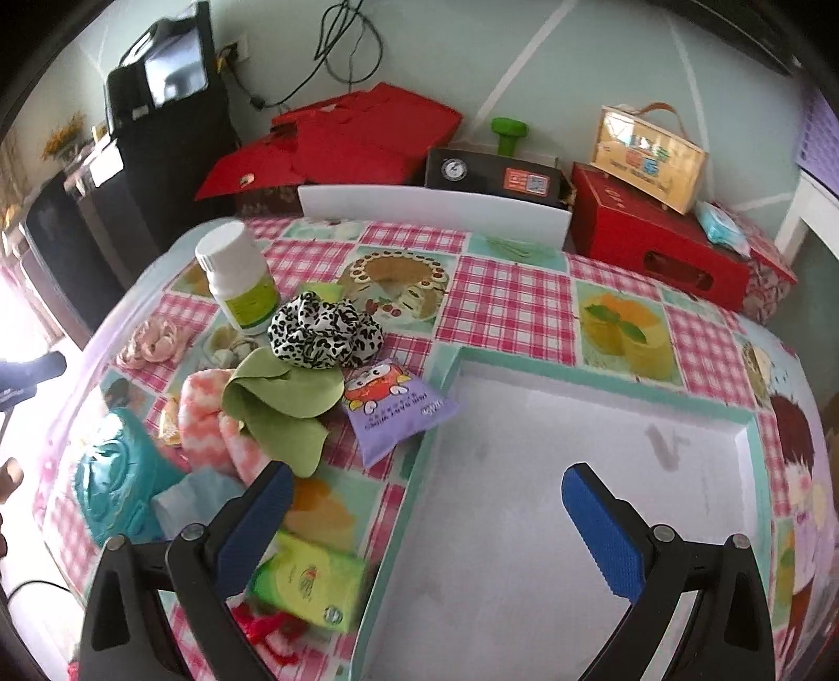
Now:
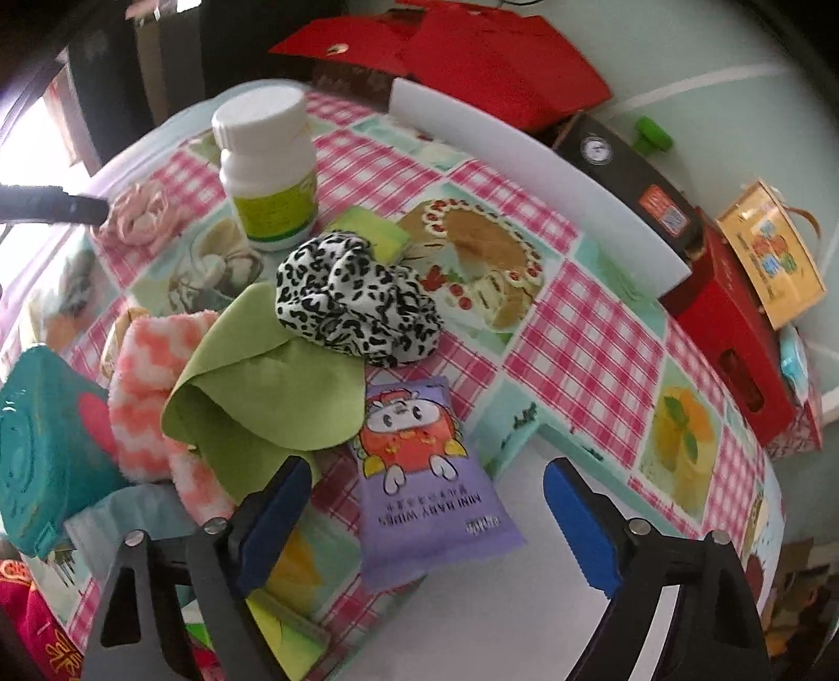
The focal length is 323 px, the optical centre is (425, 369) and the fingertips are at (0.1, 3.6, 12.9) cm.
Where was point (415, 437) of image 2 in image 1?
[378, 382]
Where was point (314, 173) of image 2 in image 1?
[269, 273]
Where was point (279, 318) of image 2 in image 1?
[278, 356]
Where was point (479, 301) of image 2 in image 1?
[405, 308]
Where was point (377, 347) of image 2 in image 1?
[340, 347]
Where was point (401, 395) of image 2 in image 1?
[365, 370]
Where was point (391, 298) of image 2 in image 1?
[336, 315]
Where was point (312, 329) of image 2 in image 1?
[300, 354]
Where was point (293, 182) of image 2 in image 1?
[258, 279]
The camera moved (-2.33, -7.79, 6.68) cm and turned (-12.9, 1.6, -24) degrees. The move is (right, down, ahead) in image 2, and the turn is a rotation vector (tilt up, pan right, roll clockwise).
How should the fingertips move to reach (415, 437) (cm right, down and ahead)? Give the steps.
In image 1: (378, 382)
Lens distortion: small
Without the rotation = (378, 382) rotated by (12.9, -1.6, 24) degrees = (382, 288)
Disparity in y = 288 − 437 = -149 px
Pixels from centre = 288 − 369 = -81 px
Depth = (focal length × move down − pixels from centre × move ahead) ÷ disparity = (323 × (-7.79) − (-81) × 6.68) ÷ (-149) = (-2516.17 − (-541.08)) ÷ (-149) = -1975.09 ÷ (-149) = 13.3 cm
Right of the camera = (x − centre x) × depth ÷ focal length = (415 − 425) × 13.3 ÷ 323 = -0.4 cm
Down from the camera = (y − centre y) × depth ÷ focal length = (437 − 369) × 13.3 ÷ 323 = 2.8 cm
From the fingertips = (right, down, depth) − fingertips = (-0.4, 2.8, 13.3) − (0.1, 3.6, 12.9) = (-0.5, -0.8, 0.4) cm
Between the fingers? maybe
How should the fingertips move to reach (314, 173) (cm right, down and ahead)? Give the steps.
In image 1: (269, 273)
Lens distortion: large, but it mostly cancels out here
Without the rotation = (269, 273) rotated by (12.9, -1.6, 24) degrees = (314, 118)
Disparity in y = 118 − 173 = -55 px
Pixels from centre = 118 − 369 = -251 px
Depth = (focal length × move down − pixels from centre × move ahead) ÷ disparity = (323 × (-7.79) − (-251) × 6.68) ÷ (-55) = (-2516.17 − (-1676.68)) ÷ (-55) = -839.49 ÷ (-55) = 15.3 cm
Right of the camera ≈ -6.4 cm
Down from the camera ≈ -11.3 cm
From the fingertips = (right, down, depth) − fingertips = (-6.4, -11.3, 15.3) − (0.1, 3.6, 12.9) = (-6.5, -14.9, 2.4) cm
Between the fingers? no
